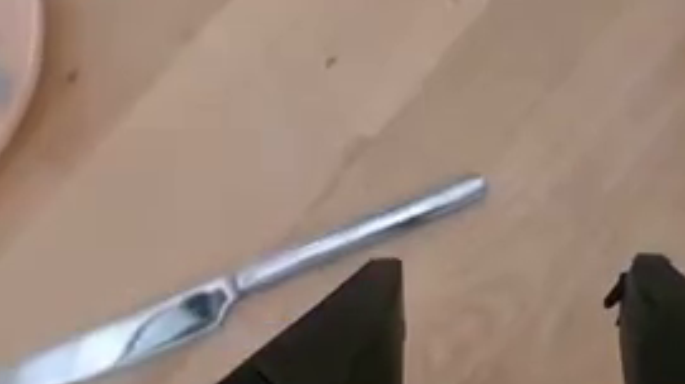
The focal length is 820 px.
the spot at pixel <279, 296> distance to camera	34.9 cm
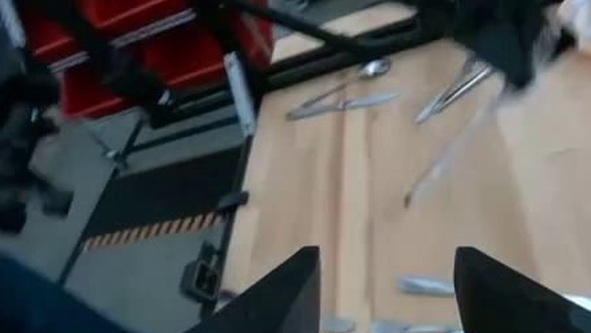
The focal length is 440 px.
the spot at pixel <567, 277> distance to camera	41.1 cm
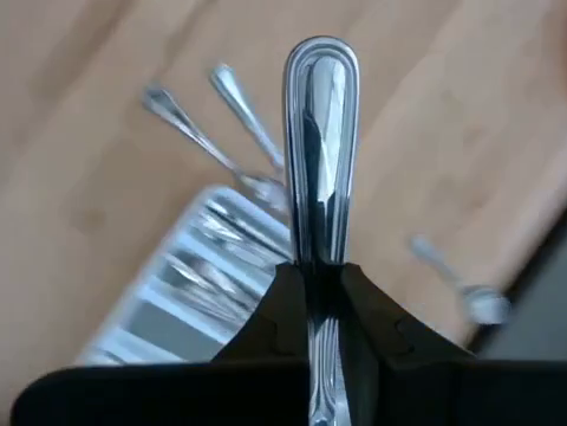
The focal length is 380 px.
the spot at pixel <38, 64> distance to camera	28.7 cm
